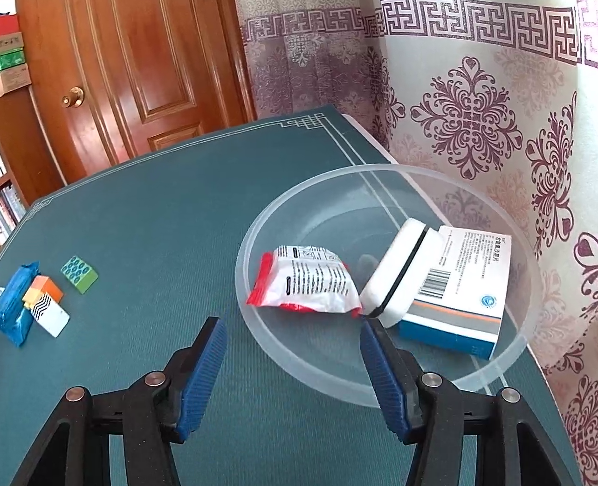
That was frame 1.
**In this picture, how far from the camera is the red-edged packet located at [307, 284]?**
about 17.0 cm

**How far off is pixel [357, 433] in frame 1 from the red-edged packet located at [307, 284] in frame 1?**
about 9.5 cm

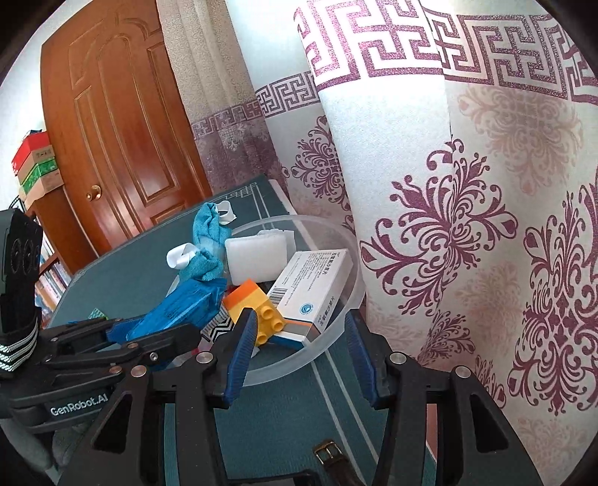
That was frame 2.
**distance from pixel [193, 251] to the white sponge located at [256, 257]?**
about 6.2 cm

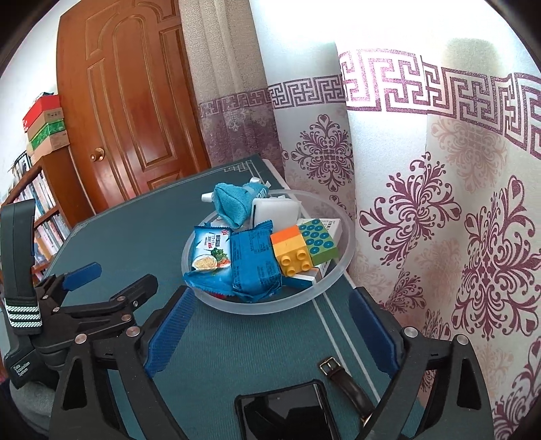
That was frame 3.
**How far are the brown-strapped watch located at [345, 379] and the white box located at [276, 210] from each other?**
about 19.9 cm

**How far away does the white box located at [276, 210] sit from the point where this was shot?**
about 25.3 cm

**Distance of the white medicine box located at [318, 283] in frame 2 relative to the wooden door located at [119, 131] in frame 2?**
about 104.2 cm

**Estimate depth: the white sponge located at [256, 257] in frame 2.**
about 22.3 cm

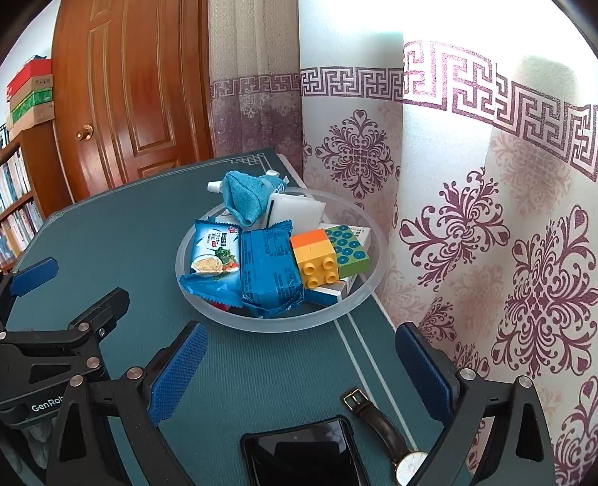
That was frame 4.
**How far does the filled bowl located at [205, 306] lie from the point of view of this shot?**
about 17.9 cm

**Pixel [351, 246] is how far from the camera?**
about 20.9 cm

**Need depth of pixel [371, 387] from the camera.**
about 15.4 cm

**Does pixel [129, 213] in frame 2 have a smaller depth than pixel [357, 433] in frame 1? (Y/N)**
N

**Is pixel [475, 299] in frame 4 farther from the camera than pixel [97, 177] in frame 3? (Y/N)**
N

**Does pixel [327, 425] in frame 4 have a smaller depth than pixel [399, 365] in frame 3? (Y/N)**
N

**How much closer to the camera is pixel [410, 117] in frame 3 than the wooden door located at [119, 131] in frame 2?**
53.1 cm

